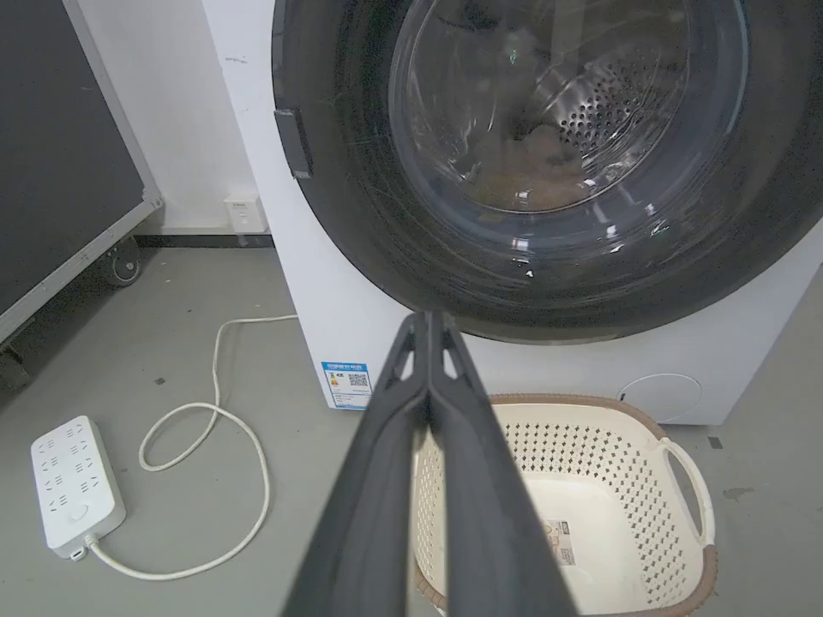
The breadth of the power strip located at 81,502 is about 11.0 centimetres.
